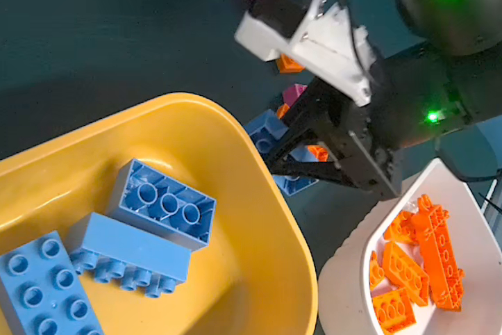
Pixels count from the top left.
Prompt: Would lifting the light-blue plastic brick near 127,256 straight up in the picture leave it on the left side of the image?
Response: Yes.

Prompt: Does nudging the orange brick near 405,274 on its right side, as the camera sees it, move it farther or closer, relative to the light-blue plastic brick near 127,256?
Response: Closer.

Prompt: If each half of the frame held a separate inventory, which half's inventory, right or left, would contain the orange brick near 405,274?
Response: Right.

